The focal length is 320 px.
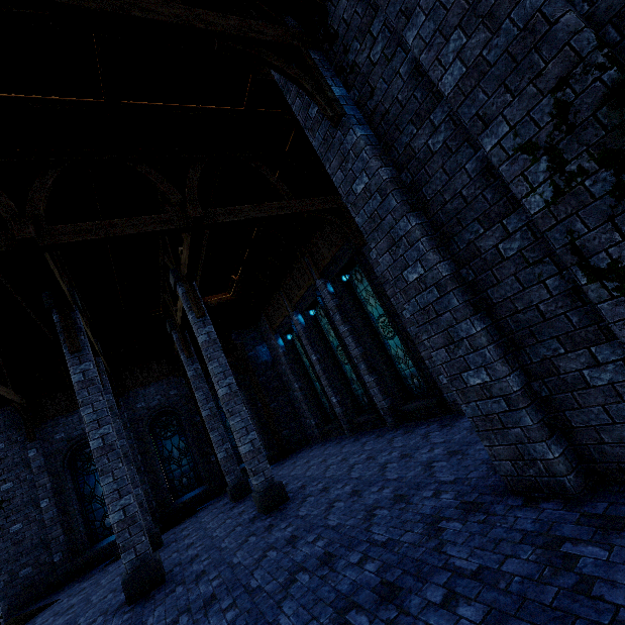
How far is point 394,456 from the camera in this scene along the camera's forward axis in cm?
763

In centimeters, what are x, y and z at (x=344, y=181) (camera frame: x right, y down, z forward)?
(49, -195, 480)

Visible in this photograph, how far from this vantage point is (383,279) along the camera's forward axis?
921 centimetres

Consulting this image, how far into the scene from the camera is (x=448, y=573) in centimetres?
314

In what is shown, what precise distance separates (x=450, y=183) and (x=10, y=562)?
17567 millimetres

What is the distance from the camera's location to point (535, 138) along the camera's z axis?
8.99 feet

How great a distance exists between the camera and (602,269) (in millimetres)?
2610

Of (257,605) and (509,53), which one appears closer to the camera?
(509,53)

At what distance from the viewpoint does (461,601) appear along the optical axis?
9.02 feet

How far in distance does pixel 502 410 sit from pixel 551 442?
20.6 inches

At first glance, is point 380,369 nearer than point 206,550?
No

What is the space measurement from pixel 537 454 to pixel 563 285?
1.85 meters

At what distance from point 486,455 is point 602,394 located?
8.80 feet

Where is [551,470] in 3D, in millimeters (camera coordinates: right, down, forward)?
(2546, 1675, 3406)

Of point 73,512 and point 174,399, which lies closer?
point 73,512

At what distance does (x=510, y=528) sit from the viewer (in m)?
3.33

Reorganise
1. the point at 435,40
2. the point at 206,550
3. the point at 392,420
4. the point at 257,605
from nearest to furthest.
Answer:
the point at 435,40 → the point at 257,605 → the point at 206,550 → the point at 392,420

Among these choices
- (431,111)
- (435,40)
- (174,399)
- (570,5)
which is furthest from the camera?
(174,399)

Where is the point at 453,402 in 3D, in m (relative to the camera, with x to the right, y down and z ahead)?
(3.66, 2.32, 8.31)

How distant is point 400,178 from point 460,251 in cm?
130

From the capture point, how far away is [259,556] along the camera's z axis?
5.75 meters

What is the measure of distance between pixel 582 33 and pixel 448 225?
1.89 m

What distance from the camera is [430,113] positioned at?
12.3ft
